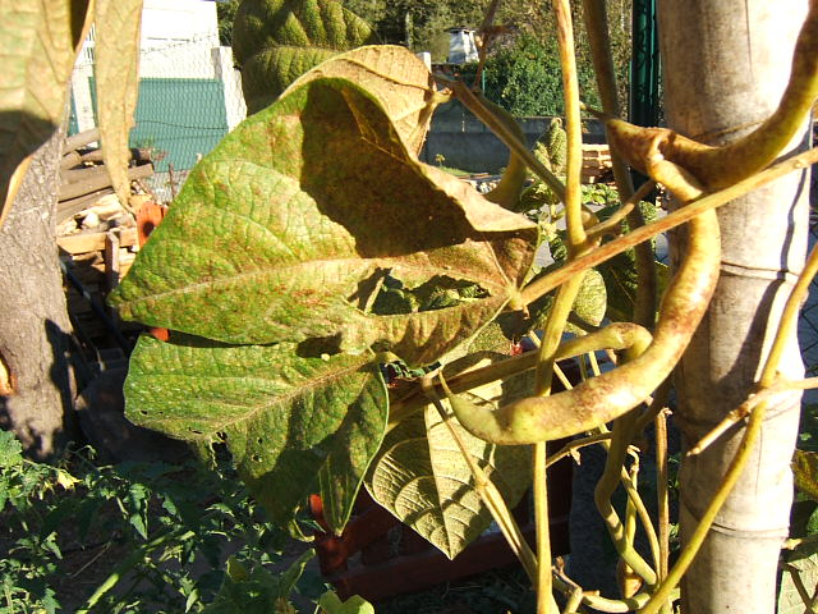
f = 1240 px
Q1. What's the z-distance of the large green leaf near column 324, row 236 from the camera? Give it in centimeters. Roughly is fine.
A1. Around 39 cm

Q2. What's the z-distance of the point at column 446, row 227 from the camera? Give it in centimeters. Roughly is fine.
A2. Around 39 cm

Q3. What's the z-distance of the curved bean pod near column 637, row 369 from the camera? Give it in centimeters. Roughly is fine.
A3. Around 36 cm

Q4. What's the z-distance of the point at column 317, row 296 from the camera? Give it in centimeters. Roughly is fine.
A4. Around 39 cm

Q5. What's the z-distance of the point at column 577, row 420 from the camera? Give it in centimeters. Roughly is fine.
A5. Around 35 cm

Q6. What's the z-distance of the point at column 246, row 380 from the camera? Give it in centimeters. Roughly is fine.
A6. Around 42 cm

